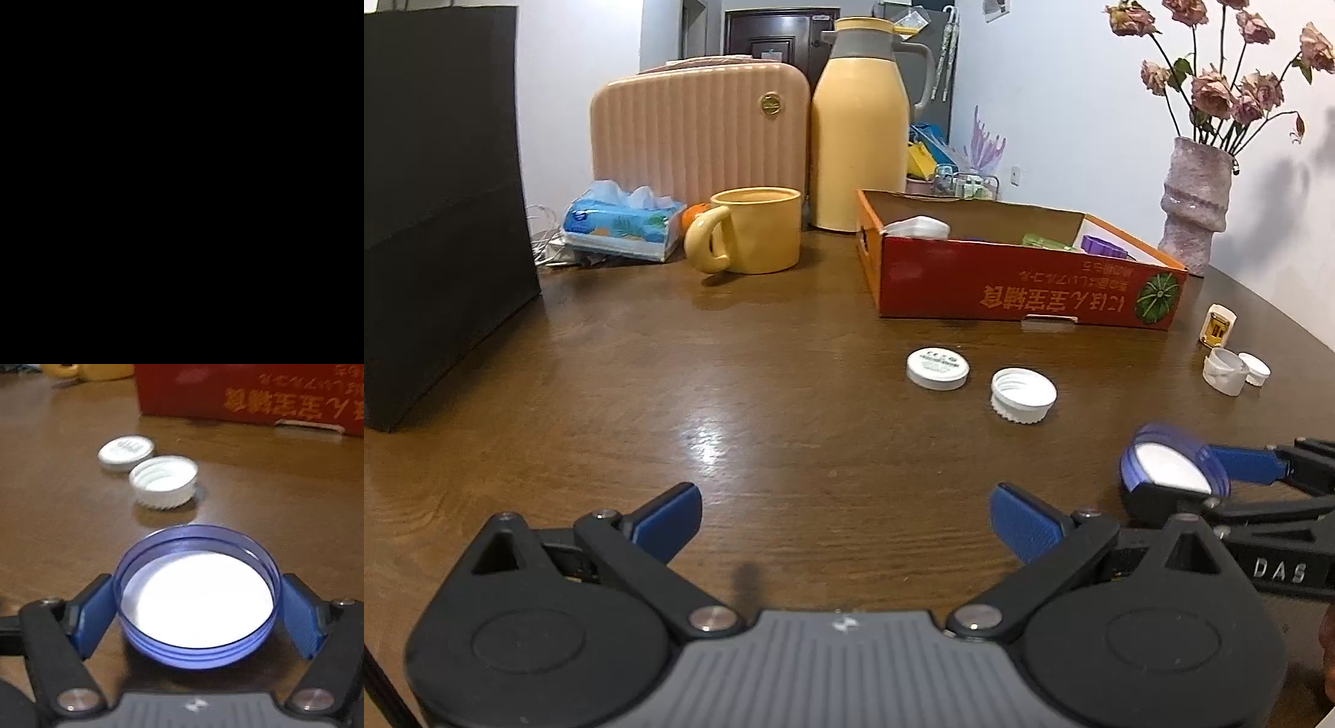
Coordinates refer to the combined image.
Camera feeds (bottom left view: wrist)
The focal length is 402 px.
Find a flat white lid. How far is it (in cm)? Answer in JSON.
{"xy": [125, 453], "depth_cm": 29.3}
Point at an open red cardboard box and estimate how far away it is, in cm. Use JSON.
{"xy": [304, 401], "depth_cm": 32.5}
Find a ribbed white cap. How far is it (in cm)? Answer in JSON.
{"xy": [162, 481], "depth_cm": 24.8}
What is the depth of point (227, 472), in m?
0.285
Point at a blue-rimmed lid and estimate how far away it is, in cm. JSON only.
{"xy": [196, 594], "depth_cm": 14.9}
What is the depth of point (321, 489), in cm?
26.2
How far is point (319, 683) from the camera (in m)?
0.061
